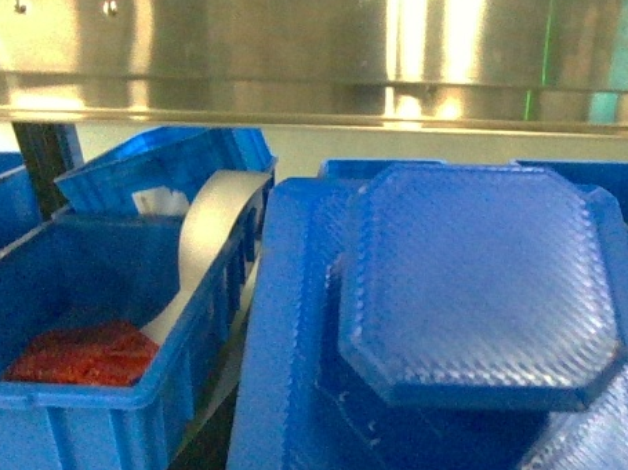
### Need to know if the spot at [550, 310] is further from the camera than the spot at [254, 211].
No.

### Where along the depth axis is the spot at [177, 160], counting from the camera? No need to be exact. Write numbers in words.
One hundred three centimetres.

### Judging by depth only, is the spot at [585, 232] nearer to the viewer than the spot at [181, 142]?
Yes.

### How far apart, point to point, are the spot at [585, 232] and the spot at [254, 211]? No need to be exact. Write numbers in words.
Eighty-eight centimetres.

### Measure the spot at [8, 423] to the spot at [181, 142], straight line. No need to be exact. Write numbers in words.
Fifty-five centimetres.

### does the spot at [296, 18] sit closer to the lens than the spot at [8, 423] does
Yes.

